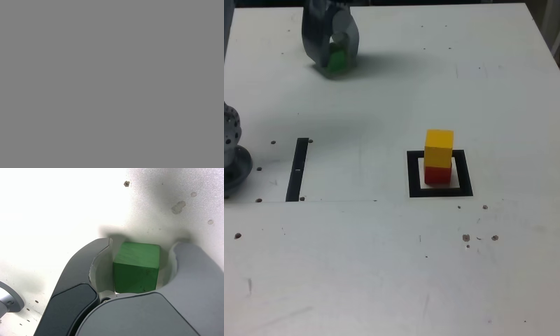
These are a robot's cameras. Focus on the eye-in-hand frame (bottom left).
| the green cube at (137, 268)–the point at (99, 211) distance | 7.3 centimetres |
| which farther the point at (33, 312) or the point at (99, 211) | The point at (33, 312) |
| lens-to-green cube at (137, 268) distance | 11.4 centimetres |
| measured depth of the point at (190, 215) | 12.0 centimetres |
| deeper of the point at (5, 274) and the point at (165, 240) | The point at (5, 274) |
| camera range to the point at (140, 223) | 13.8 centimetres |
